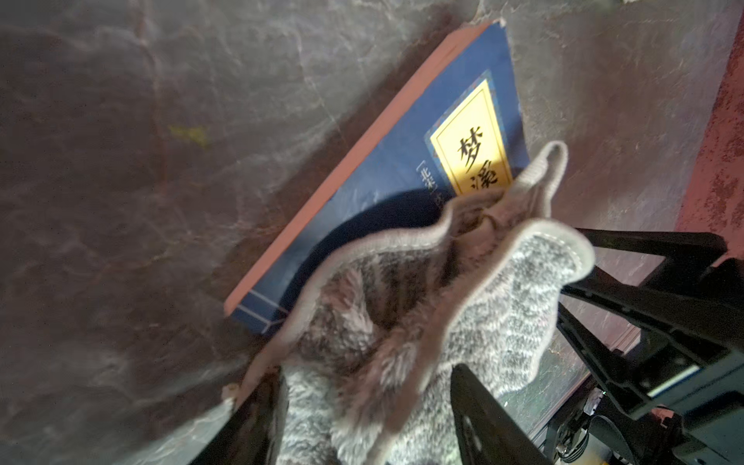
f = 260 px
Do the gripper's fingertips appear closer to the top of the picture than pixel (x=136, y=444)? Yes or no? yes
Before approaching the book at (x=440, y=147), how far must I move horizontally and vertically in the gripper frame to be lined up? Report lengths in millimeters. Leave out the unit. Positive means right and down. (27, -70)
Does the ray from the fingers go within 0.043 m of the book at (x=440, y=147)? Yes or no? no
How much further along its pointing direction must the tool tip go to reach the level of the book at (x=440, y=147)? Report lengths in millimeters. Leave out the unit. 39
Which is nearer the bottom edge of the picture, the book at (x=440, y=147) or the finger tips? the finger tips
